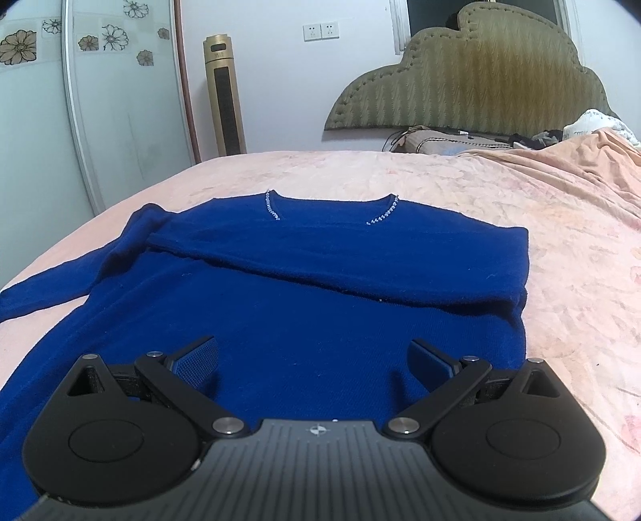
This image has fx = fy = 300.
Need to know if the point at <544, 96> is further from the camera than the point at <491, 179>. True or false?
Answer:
True
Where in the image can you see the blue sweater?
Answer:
<305, 305>
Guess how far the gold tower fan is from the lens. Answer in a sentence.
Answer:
The camera is 1.150 m from the gold tower fan.
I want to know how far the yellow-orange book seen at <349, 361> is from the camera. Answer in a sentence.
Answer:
I can't answer that: there isn't a yellow-orange book in the photo.
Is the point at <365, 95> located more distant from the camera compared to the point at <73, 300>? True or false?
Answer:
True
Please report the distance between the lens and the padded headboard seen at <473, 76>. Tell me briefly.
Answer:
Estimated at 1.126 m.
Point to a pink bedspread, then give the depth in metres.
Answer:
<561, 257>, 0.252 m
